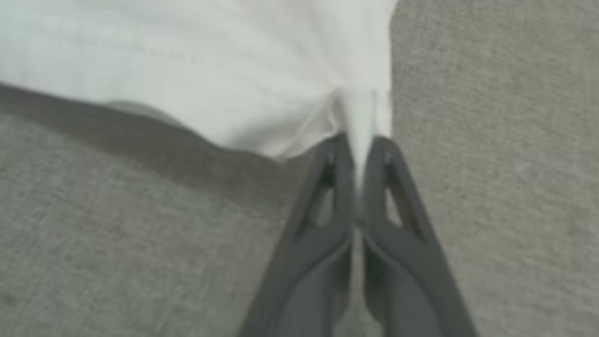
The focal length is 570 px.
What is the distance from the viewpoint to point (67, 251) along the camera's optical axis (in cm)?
11.6

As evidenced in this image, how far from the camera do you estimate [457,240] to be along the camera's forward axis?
0.122 m

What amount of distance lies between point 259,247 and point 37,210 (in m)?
0.044

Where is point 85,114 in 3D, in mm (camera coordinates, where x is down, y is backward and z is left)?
(-12, -132, 48)

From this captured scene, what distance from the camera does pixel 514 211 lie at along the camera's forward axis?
5.02 inches

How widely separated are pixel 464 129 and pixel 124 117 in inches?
3.19

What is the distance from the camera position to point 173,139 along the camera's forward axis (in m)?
0.131

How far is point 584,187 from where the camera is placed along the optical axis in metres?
0.133

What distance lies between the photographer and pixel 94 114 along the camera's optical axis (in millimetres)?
133

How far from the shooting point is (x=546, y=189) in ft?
0.432

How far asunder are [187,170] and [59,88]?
0.105ft

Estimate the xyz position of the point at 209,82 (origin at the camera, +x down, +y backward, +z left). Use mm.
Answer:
(-18, -117, 18)

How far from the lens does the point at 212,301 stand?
0.370ft

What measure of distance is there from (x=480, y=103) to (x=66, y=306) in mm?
105

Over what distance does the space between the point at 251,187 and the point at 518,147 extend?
67 mm

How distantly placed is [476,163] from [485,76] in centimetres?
3.0

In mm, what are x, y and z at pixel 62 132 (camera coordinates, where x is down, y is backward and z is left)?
(-8, -130, 51)

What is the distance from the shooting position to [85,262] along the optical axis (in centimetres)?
11.5
